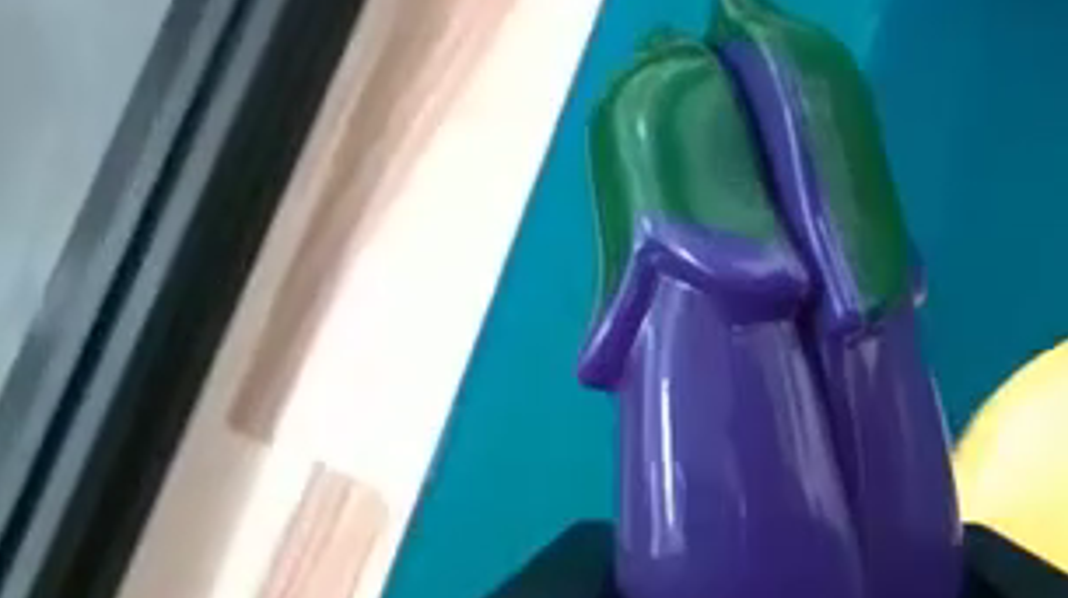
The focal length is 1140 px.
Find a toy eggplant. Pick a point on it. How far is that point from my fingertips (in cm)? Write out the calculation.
Where the fingertips would meet: at (776, 573), depth ≈ 11.0 cm
Toy eggplant: at (789, 571), depth ≈ 8.1 cm
Forward = object depth - fingertip depth = 8.1 - 11.0 = -2.9 cm
Right of the fingertips ≈ -0.2 cm
Down from the fingertips ≈ -0.5 cm
Distance = √(forward² + right² + down²) = √((-2.9)² + (-0.2)² + (-0.5)²) = 2.9 cm
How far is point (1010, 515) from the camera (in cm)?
13.6
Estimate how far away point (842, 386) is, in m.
0.083
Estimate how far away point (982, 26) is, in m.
0.189
